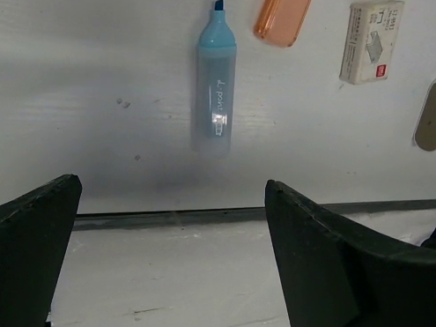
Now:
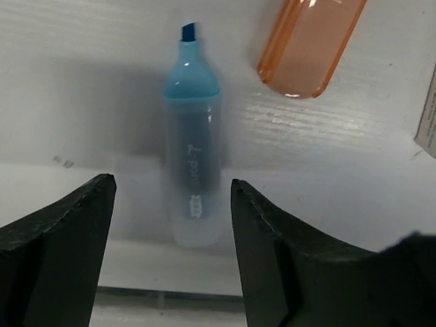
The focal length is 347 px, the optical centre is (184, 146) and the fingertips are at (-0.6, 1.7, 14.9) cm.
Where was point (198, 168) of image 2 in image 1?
[222, 97]
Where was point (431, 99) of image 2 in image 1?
[347, 49]
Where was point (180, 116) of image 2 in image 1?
[212, 60]
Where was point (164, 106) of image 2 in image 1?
[200, 54]
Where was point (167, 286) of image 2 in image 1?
[186, 206]
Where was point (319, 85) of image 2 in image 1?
[291, 38]
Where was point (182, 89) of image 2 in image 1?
[214, 41]
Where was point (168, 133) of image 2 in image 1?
[202, 74]
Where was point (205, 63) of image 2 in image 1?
[227, 25]
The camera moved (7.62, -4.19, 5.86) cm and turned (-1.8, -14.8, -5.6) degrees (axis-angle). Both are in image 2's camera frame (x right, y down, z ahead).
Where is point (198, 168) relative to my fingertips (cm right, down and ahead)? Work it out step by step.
Match in image 1: (222, 97)
Lens distortion: small
With the camera's turn undone = (222, 97) rotated by (1.8, 14.8, 5.6) degrees = (324, 91)
Parallax in x = 324 - 198 = 126 px
Pixels from centre = 324 - 184 = 140 px
Depth = (focal length * move right - pixels from centre * move ahead) / parallax = (347 * 7.62 - 140 * 5.86) / 126 = (2644.14 - 820.4) / 126 = 1823.74 / 126 = 14.5 cm
Right of the camera = (x - centre x) * depth / focal length = (198 - 184) * 14.5 / 347 = 0.6 cm
Down from the camera = (y - centre y) * depth / focal length = (168 - 146) * 14.5 / 347 = 0.9 cm
Offset = (right, down, depth) - fingertips = (0.6, 0.9, 14.5) - (-0.6, 1.7, 14.9) = (1.2, -0.8, -0.4) cm
Would closing now pinch that exact spot? yes
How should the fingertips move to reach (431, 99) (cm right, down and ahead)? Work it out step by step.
Match in image 1: (347, 49)
Lens distortion: small
With the camera's turn undone = (347, 49) rotated by (1.8, 14.8, 5.6) degrees = (489, 42)
Parallax in x = 489 - 431 = 58 px
Pixels from centre = 489 - 184 = 305 px
Depth = (focal length * move right - pixels from centre * move ahead) / parallax = (347 * 7.62 - 305 * 5.86) / 58 = (2644.14 - 1787.3) / 58 = 856.84 / 58 = 14.8 cm
Right of the camera = (x - centre x) * depth / focal length = (431 - 184) * 14.8 / 347 = 10.5 cm
Down from the camera = (y - centre y) * depth / focal length = (99 - 146) * 14.8 / 347 = -2.0 cm
Offset = (right, down, depth) - fingertips = (10.5, -2.0, 14.8) - (-0.6, 1.7, 14.9) = (11.1, -3.7, -0.1) cm
Would closing now pinch that exact spot? no
